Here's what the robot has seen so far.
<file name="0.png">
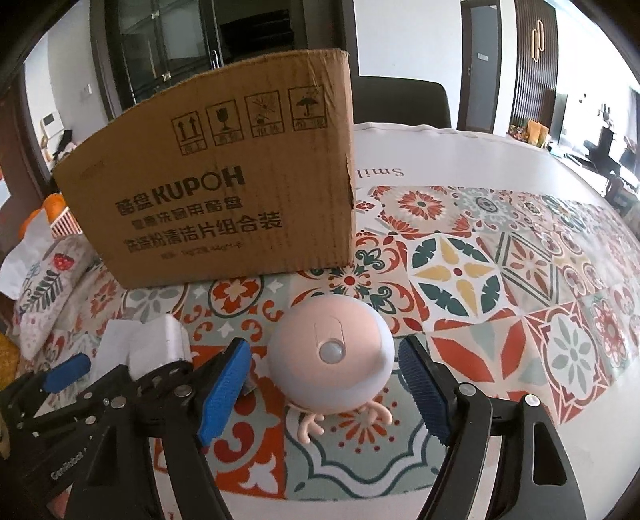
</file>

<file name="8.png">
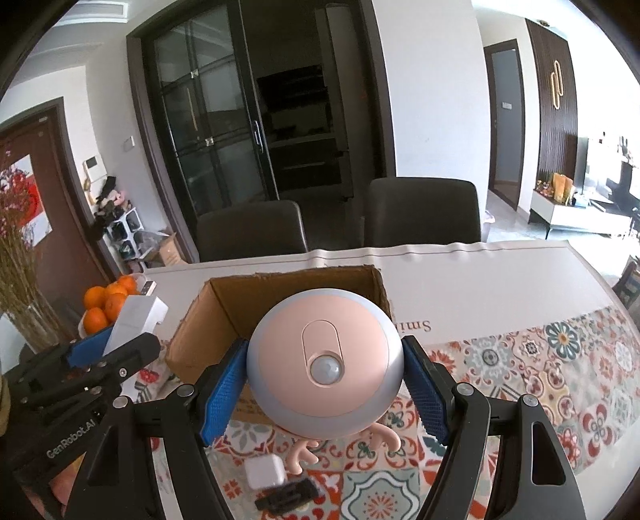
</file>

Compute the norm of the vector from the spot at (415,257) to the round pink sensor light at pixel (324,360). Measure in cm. 50.0 centimeters
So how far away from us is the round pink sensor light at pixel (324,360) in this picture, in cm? 9.2 centimeters
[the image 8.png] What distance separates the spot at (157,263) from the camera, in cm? 153.4 centimeters
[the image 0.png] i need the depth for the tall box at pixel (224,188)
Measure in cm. 12.7 centimeters
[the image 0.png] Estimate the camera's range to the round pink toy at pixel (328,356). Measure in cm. 11.3 centimeters
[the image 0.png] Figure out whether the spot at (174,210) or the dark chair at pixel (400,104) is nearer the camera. the spot at (174,210)
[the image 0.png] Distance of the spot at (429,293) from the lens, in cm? 16.9 centimeters
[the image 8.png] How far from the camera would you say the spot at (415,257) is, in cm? 53.9 centimeters
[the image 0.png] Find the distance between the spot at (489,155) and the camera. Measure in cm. 35.5 centimeters
